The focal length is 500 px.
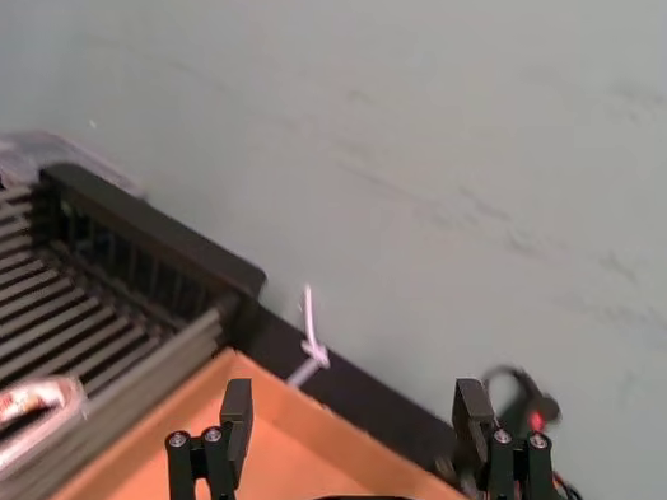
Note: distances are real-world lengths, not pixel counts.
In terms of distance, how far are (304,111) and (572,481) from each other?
0.363m

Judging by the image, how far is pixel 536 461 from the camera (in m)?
0.147

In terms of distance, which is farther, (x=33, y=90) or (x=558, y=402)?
(x=33, y=90)

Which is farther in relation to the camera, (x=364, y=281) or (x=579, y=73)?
(x=364, y=281)

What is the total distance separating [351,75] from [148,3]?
21.2 centimetres

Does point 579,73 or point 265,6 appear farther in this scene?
point 265,6

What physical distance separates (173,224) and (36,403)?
6.04 inches

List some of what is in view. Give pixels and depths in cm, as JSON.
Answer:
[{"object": "red light", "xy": [536, 421], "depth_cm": 35.6}]

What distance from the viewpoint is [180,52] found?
443 mm

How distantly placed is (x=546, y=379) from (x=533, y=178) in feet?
0.506

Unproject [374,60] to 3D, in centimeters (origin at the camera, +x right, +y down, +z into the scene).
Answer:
(3.0, -13.8, 36.1)

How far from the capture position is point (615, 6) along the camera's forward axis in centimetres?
28.5

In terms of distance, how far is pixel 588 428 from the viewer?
14.71 inches

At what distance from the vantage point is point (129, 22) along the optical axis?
459 mm

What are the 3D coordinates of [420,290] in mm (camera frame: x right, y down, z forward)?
(70, 33, 404)

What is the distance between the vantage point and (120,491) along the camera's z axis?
29.3 centimetres

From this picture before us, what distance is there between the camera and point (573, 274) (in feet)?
1.128

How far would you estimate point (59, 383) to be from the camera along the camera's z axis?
0.308 metres
